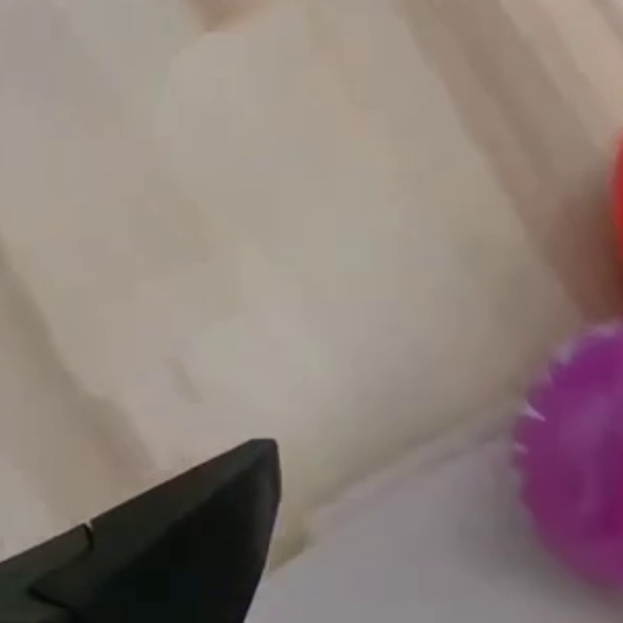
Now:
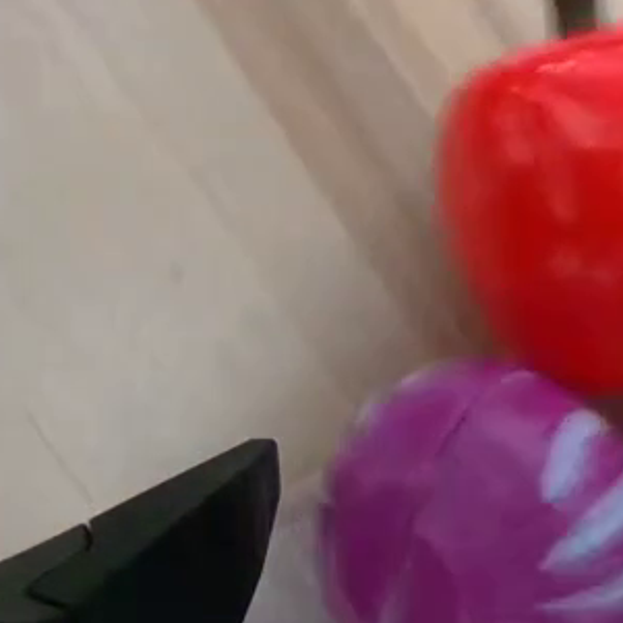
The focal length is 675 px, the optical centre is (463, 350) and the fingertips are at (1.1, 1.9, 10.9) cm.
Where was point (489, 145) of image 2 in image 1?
out of view
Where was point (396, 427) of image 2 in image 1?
[589, 364]
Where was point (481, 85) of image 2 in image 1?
out of view
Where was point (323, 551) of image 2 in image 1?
[528, 453]
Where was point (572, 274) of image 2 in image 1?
out of view
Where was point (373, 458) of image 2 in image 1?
[571, 385]
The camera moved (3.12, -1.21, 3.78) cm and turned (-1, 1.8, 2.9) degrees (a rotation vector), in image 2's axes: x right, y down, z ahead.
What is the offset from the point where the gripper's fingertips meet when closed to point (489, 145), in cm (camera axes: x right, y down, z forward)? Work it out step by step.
Match in image 1: out of view, so can't triangulate
Estimated depth ~ 9.7 cm
Right of the camera = (x - centre x) * depth / focal length = (489 - 463) * 9.7 / 675 = 0.4 cm
Down from the camera = (y - centre y) * depth / focal length = (145 - 350) * 9.7 / 675 = -2.9 cm
From the fingertips = (right, down, depth) - fingertips = (0.4, -2.9, 9.7) - (1.1, 1.9, 10.9) = (-0.7, -4.8, -1.2) cm
Would closing now pinch that exact spot? no
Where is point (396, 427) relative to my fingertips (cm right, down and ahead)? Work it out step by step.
Match in image 1: (589, 364)
Lens distortion: small
With the camera's turn undone = (589, 364) rotated by (1, -1.8, -2.9) degrees = (567, 346)
Shift in x = 567 - 396 = 171 px
Pixels from centre = 567 - 463 = 104 px
Depth = (focal length * move right - pixels from centre * move ahead) / shift = (675 * 3.12 - 104 * 3.78) / 171 = (2106 - 393.12) / 171 = 1712.88 / 171 = 10.0 cm
Right of the camera = (x - centre x) * depth / focal length = (396 - 463) * 10.0 / 675 = -1.0 cm
Down from the camera = (y - centre y) * depth / focal length = (427 - 350) * 10.0 / 675 = 1.1 cm
From the fingertips = (right, down, depth) - fingertips = (-1.0, 1.1, 10.0) - (1.1, 1.9, 10.9) = (-2.1, -0.8, -0.9) cm
Would closing now pinch that exact spot? maybe
